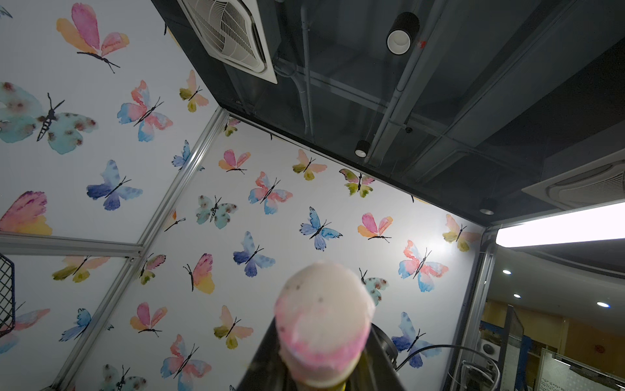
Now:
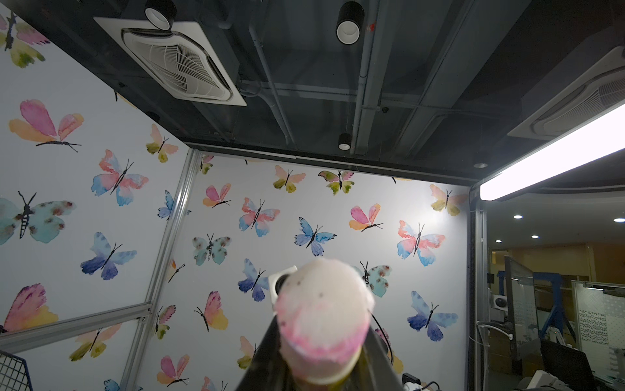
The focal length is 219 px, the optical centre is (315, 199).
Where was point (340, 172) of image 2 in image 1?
[361, 175]
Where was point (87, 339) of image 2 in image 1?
[74, 263]
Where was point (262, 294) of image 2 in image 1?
[254, 271]
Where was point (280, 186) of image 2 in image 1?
[298, 171]
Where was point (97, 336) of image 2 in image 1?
[84, 262]
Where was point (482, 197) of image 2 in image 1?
[498, 242]
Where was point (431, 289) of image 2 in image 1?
[422, 315]
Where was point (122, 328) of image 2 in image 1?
[109, 262]
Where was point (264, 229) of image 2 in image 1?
[272, 208]
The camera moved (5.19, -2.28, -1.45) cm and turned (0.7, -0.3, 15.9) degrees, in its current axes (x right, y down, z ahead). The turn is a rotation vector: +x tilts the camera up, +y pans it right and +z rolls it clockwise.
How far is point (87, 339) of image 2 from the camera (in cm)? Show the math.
Same point in image 1: (74, 263)
Lens distortion: small, but non-square pixels can throw off triangulation
Estimated depth ~ 58.0 cm
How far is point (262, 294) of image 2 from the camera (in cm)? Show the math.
Same point in image 1: (254, 271)
Lens distortion: small
Without the rotation = (254, 271) rotated by (-0.7, 0.3, -15.9) degrees = (277, 288)
Parallax in x = 277 - 262 = 15 px
Pixels from centre = 277 - 315 = -38 px
Depth = (focal length * move right - pixels from centre * move ahead) / parallax = (219 * 5.19 - (-38) * (-1.45)) / 15 = (1136.61 - 55.1) / 15 = 1081.51 / 15 = 72.1 cm
